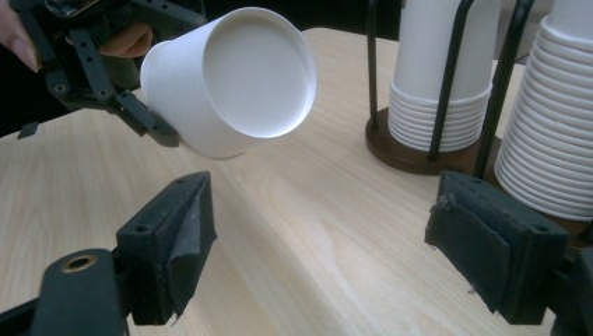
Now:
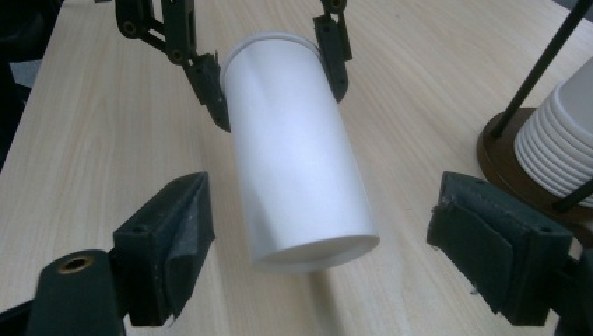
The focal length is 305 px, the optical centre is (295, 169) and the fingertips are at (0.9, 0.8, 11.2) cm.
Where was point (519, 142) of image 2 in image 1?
[389, 125]
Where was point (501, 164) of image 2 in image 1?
[385, 146]
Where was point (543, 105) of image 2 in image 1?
[389, 94]
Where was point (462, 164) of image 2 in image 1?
[359, 157]
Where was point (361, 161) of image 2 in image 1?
[280, 181]
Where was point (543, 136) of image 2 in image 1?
[397, 113]
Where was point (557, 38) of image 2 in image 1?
[369, 50]
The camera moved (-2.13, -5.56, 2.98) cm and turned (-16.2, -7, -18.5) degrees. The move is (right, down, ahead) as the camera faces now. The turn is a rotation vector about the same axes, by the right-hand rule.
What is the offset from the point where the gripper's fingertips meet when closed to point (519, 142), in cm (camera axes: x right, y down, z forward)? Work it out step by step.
Match in image 1: (389, 125)
Lens distortion: small
With the camera's turn undone = (389, 125) rotated by (16.2, 7, 18.5) degrees = (465, 72)
Disparity in y = 72 - 142 = -70 px
Pixels from centre = 72 - 169 = -97 px
Depth = (focal length * move down - pixels from centre * move ahead) / disparity = (305 * (-5.56) - (-97) * 2.98) / (-70) = (-1695.8 - (-289.06)) / (-70) = -1406.74 / (-70) = 20.1 cm
Right of the camera ≈ 15.0 cm
Down from the camera ≈ -1.8 cm
Offset = (right, down, depth) - fingertips = (15.0, -1.8, 20.1) - (0.9, 0.8, 11.2) = (14.1, -2.6, 8.9) cm
Would the fingertips close on that exact spot? no
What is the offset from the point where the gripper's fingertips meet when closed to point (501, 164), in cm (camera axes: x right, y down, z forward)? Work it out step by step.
Match in image 1: (385, 146)
Lens distortion: small
With the camera's turn undone = (385, 146) rotated by (16.2, 7, 18.5) degrees = (450, 93)
Disparity in y = 93 - 164 = -71 px
Pixels from centre = 93 - 169 = -76 px
Depth = (focal length * move down - pixels from centre * move ahead) / disparity = (305 * (-5.56) - (-76) * 2.98) / (-71) = (-1695.8 - (-226.48)) / (-71) = -1469.32 / (-71) = 20.7 cm
Right of the camera = (x - centre x) * depth / focal length = (501 - 295) * 20.7 / 305 = 14.0 cm
Down from the camera = (y - centre y) * depth / focal length = (164 - 169) * 20.7 / 305 = -0.3 cm
Offset = (right, down, depth) - fingertips = (14.0, -0.3, 20.7) - (0.9, 0.8, 11.2) = (13.1, -1.1, 9.5) cm
Would the fingertips close on that exact spot? no
